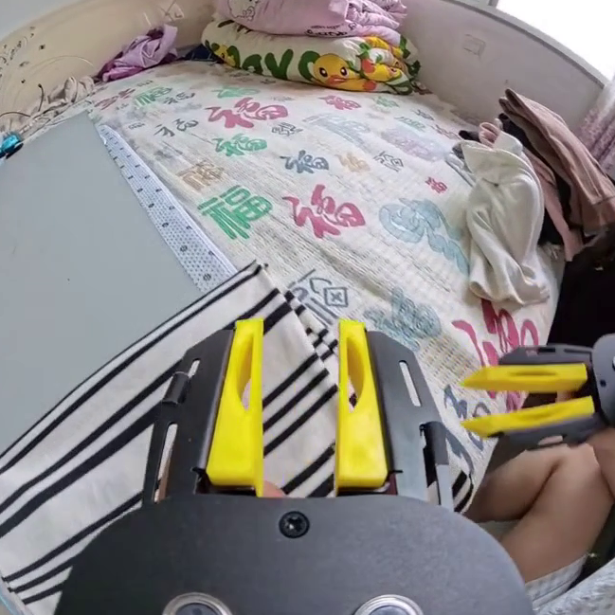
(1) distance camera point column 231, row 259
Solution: 0.381m from the camera.
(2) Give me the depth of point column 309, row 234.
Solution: The camera is 0.417m from point column 309, row 234.
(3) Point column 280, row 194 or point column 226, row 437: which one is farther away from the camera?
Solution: Point column 280, row 194 is the farther one.
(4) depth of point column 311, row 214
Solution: Depth: 0.444m.
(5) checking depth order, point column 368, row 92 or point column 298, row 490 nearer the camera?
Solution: Point column 298, row 490 is closest.
